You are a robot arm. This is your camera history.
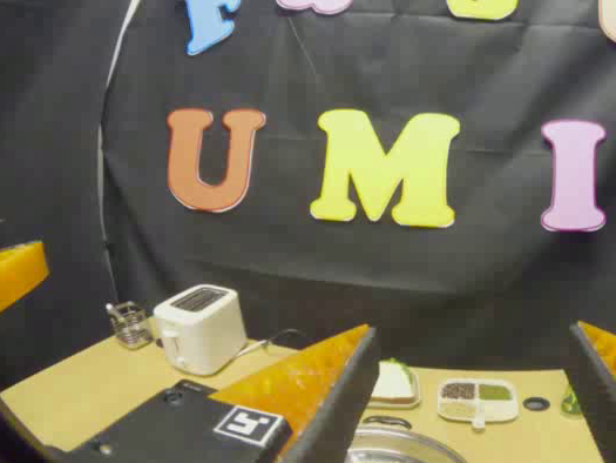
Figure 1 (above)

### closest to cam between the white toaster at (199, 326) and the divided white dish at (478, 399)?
The divided white dish.

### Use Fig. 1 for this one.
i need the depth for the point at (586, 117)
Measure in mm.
Approx. 672 millimetres.

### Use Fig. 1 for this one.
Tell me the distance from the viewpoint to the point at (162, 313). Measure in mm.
Approx. 736 millimetres.

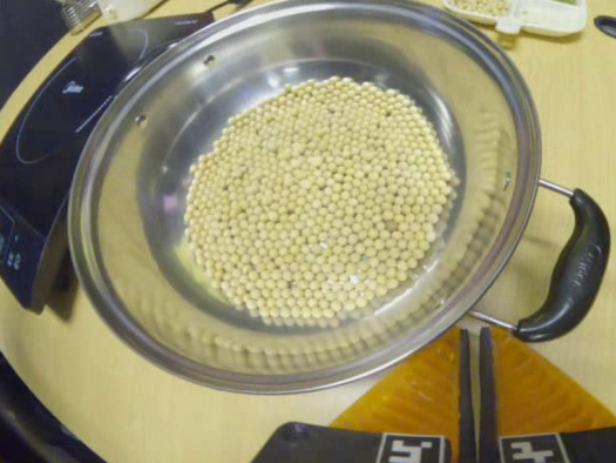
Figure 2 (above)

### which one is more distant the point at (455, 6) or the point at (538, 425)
The point at (455, 6).

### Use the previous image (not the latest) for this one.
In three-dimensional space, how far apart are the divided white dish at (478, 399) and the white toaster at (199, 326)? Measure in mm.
Approx. 574 millimetres.

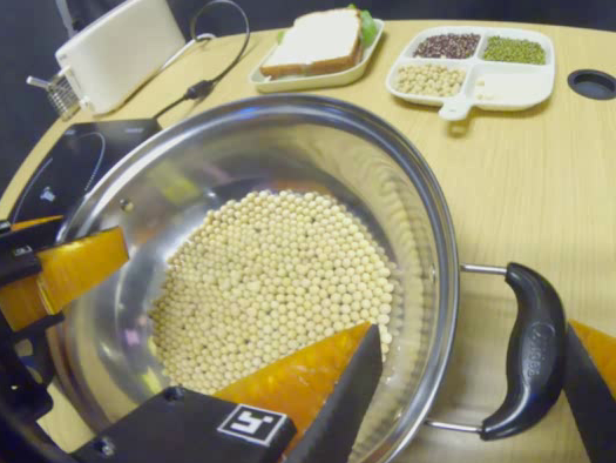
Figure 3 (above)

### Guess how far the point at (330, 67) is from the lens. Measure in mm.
Approx. 366 millimetres.

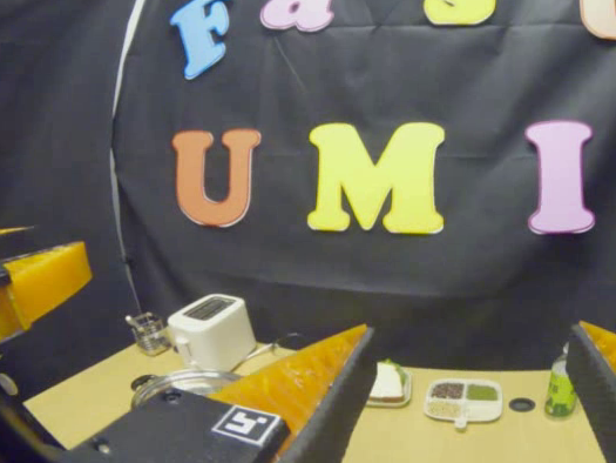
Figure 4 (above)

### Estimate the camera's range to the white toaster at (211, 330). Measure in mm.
Approx. 848 millimetres.

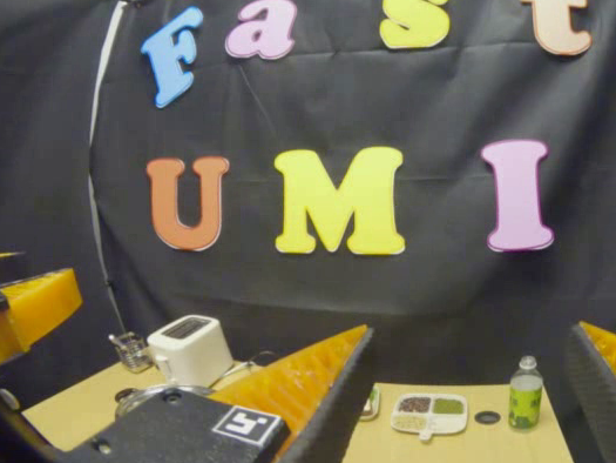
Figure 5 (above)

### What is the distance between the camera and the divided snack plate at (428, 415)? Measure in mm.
Approx. 696 millimetres.

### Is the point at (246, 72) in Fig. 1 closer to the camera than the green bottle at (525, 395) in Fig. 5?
No.

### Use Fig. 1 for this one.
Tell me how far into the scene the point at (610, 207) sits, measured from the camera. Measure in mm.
Approx. 683 millimetres.

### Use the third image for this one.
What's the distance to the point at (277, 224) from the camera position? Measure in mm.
Approx. 277 millimetres.

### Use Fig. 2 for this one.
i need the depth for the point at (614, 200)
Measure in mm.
Approx. 189 millimetres.

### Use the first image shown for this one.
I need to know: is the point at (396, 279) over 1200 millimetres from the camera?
No.

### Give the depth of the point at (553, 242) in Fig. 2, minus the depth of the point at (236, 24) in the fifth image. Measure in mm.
-848 millimetres.

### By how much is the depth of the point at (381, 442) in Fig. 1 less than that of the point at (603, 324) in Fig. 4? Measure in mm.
216 millimetres.

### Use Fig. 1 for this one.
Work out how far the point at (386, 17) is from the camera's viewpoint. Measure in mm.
Approx. 826 millimetres.

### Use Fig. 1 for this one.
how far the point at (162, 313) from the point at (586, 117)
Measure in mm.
Approx. 1082 millimetres.

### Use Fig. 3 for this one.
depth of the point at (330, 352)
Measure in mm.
Approx. 133 millimetres.

